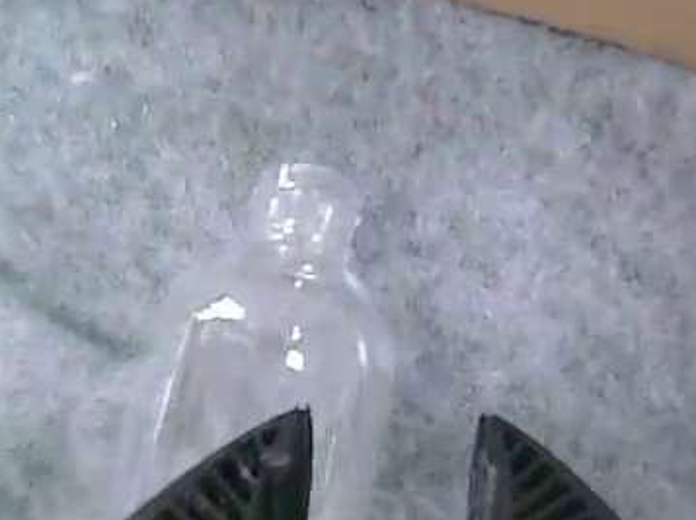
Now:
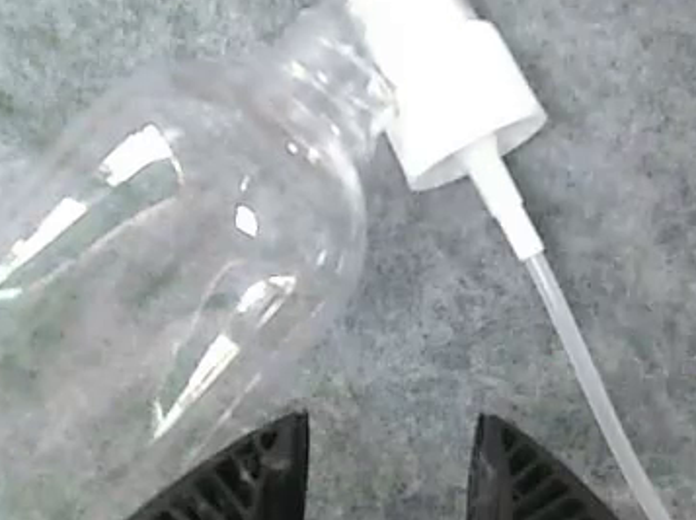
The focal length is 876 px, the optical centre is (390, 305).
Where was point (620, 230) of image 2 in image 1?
[532, 364]
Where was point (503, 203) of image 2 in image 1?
moved
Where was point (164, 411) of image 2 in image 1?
out of view
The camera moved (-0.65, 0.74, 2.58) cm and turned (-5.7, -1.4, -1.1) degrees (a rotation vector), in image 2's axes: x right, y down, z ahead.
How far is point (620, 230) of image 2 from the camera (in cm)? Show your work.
Match in image 1: (532, 364)
Lens distortion: small
Corrected for the turn = (532, 364) rotated by (5.7, 1.4, 1.1) degrees = (553, 280)
Parallax in x = 553 - 620 = -67 px
Pixels from centre = 553 - 390 = 163 px
Depth = (focal length * move right - pixels from centre * move ahead) / parallax = (876 * (-0.65) - 163 * 2.58) / (-67) = (-569.4 - 420.54) / (-67) = -989.94 / (-67) = 14.8 cm
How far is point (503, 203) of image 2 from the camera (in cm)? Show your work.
Match in image 1: it moved, so can't triangulate
Depth ~ 13.6 cm
